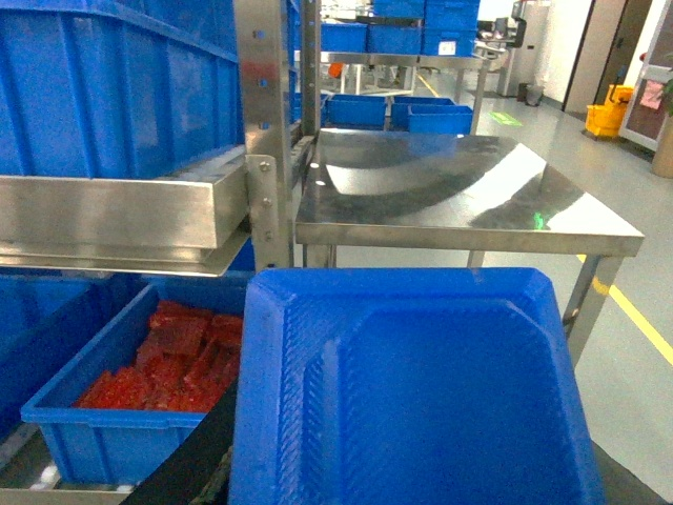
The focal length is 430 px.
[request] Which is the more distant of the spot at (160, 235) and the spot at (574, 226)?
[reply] The spot at (574, 226).
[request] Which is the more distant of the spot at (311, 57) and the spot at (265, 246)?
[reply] The spot at (311, 57).
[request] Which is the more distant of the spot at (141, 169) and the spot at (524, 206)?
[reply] The spot at (524, 206).
